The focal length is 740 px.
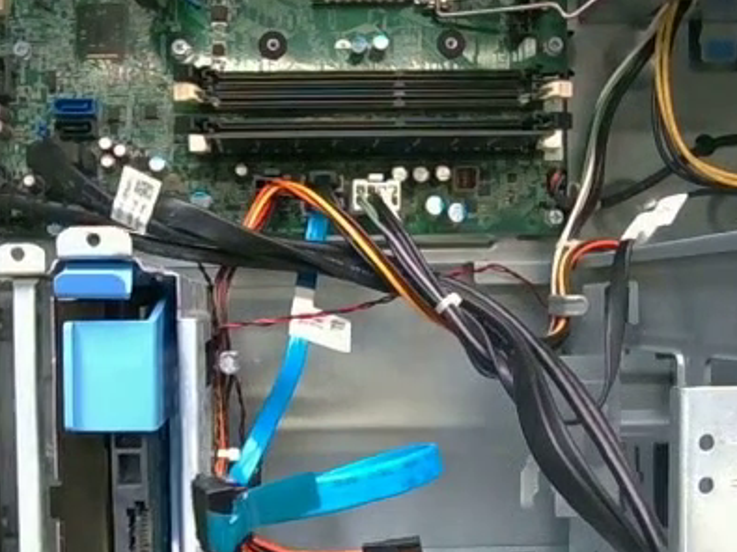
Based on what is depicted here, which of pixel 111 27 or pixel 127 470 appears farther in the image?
pixel 111 27

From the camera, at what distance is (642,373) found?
1.094ft

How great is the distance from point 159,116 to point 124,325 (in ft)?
0.535

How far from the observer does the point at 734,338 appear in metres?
0.215

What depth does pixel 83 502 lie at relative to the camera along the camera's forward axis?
0.168 metres

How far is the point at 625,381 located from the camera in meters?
0.333

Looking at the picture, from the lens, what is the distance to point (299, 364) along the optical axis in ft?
0.850

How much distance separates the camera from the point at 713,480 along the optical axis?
17.9 centimetres

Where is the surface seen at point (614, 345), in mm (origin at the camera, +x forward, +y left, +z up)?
(257, -81, -24)

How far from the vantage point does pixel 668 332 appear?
249mm

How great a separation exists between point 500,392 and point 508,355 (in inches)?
3.46

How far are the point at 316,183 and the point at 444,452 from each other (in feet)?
0.444

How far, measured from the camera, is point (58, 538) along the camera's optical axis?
6.60 inches

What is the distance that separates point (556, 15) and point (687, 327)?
0.506ft

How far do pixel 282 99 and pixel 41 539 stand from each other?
20.0cm

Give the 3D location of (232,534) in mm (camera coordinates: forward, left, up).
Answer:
(128, 24, -46)

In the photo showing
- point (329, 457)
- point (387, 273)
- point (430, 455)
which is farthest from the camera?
point (329, 457)

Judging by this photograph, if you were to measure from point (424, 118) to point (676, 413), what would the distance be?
0.175 m

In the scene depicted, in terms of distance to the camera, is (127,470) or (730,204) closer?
(127,470)

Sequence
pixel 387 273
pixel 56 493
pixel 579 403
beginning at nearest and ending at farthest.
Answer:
pixel 56 493, pixel 579 403, pixel 387 273

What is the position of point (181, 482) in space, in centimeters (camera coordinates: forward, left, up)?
(17.7, 4.6, -5.1)

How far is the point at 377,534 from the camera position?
33.1 cm

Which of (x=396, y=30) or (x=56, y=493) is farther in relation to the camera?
(x=396, y=30)
